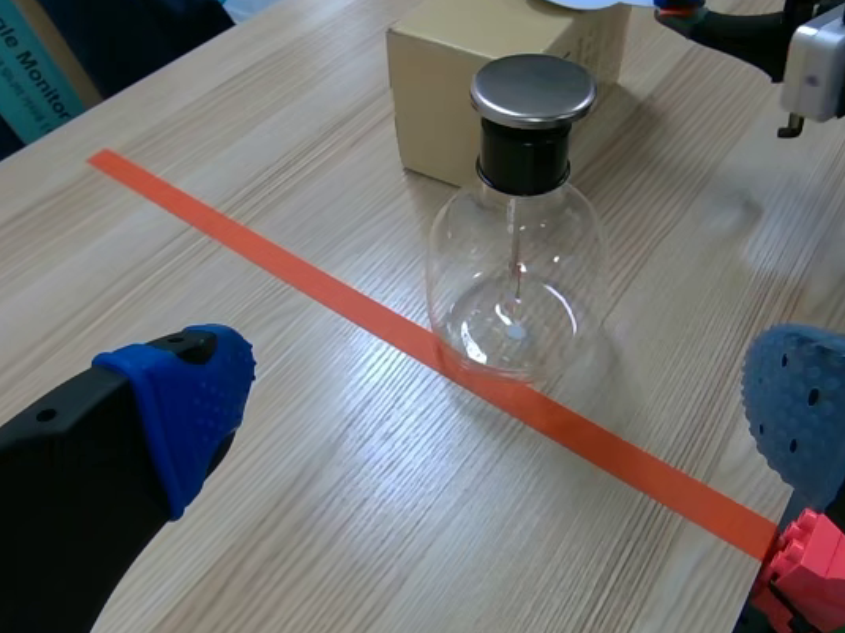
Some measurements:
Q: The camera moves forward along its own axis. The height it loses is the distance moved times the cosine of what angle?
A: 38 degrees
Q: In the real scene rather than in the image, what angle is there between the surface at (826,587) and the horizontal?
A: 86 degrees
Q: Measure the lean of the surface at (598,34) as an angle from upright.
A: 2 degrees
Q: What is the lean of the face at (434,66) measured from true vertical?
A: 1 degree
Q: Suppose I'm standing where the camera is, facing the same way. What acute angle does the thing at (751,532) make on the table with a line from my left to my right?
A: 38 degrees
